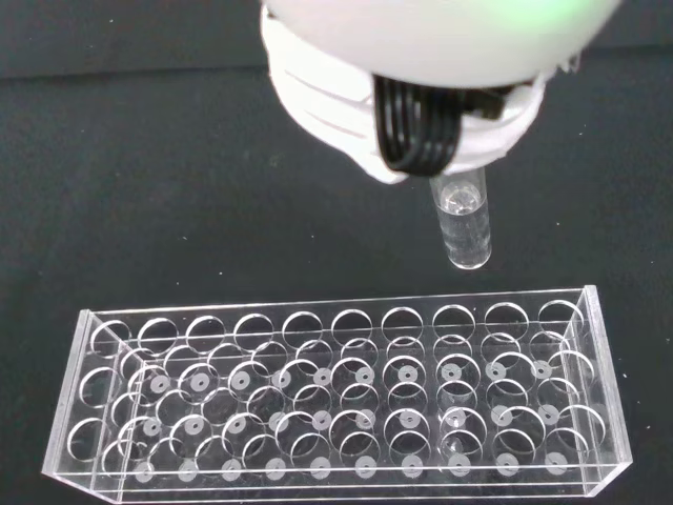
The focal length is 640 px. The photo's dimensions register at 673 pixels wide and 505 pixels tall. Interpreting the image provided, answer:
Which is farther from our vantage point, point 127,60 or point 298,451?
point 127,60

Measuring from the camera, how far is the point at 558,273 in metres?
0.377

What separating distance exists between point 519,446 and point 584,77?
0.869 feet

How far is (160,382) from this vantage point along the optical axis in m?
0.366

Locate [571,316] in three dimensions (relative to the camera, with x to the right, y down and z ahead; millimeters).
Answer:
(115, 31, 320)

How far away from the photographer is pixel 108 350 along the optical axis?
338mm

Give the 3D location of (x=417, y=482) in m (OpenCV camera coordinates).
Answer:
(0.040, 0.116, 0.326)

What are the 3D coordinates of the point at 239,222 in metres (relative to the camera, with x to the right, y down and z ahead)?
(-0.066, -0.020, 0.421)

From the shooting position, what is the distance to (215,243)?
1.363 feet

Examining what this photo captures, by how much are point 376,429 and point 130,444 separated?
13.3cm

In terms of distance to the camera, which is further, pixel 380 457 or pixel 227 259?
pixel 227 259

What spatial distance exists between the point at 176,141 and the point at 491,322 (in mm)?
256

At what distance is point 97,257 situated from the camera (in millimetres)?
419

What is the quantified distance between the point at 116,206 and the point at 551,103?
1.000 ft

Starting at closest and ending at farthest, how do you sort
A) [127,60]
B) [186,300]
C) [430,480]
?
[430,480] → [186,300] → [127,60]

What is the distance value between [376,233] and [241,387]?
0.415 feet

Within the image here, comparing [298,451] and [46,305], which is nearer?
[298,451]

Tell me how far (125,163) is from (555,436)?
1.085 ft

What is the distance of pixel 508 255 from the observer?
1.270 ft

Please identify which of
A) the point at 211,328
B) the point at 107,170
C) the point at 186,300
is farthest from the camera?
the point at 107,170

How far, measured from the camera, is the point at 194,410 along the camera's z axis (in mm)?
357

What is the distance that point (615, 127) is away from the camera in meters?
0.426

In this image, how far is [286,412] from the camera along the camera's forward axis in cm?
35.1
